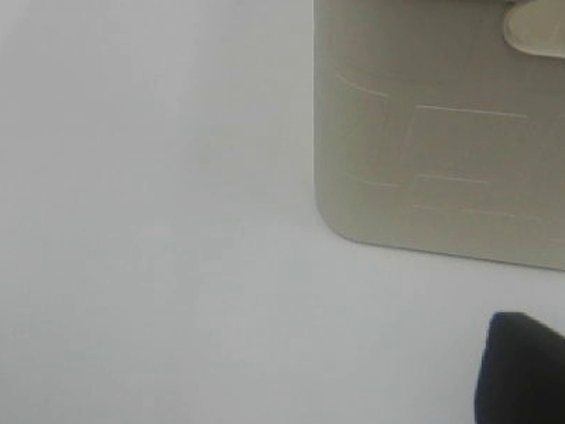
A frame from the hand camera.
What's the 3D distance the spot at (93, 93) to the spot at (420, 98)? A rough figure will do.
About 10 inches
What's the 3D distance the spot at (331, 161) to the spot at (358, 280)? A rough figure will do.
About 3 inches
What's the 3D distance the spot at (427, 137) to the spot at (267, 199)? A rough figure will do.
About 5 inches
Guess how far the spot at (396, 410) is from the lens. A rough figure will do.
About 14 inches
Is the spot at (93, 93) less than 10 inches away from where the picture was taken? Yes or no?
No
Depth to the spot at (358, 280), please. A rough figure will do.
About 16 inches
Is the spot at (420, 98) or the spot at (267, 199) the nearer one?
The spot at (420, 98)
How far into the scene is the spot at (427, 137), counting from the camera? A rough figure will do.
About 13 inches
